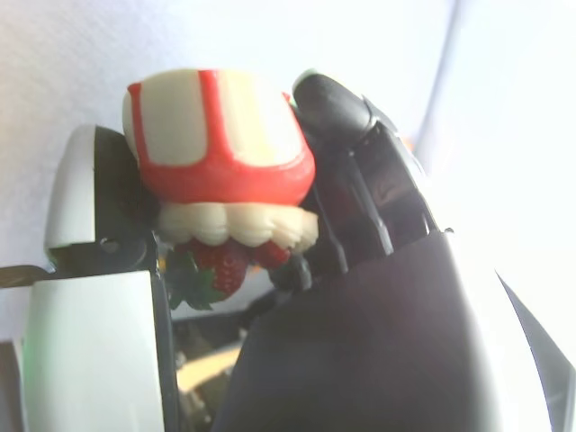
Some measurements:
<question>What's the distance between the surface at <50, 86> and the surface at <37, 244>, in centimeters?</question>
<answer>15.3</answer>
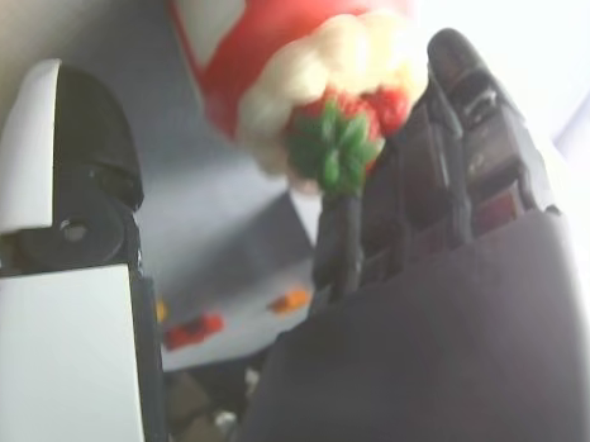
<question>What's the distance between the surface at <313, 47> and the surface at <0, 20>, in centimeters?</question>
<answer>7.8</answer>
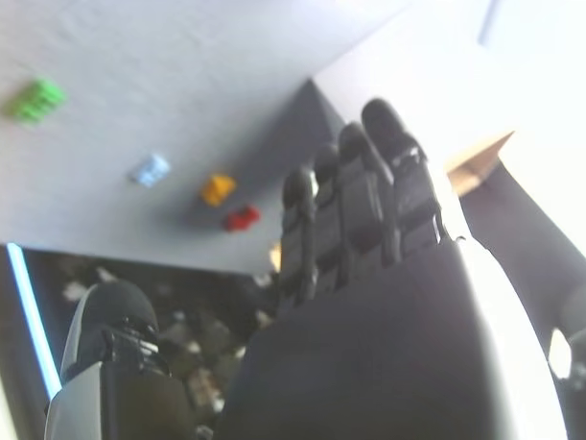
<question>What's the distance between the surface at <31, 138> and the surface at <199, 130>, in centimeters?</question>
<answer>13.4</answer>
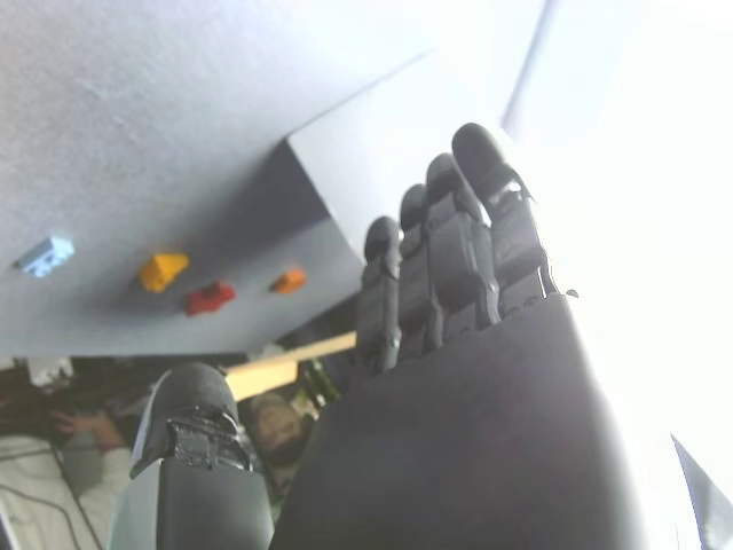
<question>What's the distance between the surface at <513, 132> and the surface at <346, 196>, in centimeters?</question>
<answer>31.6</answer>
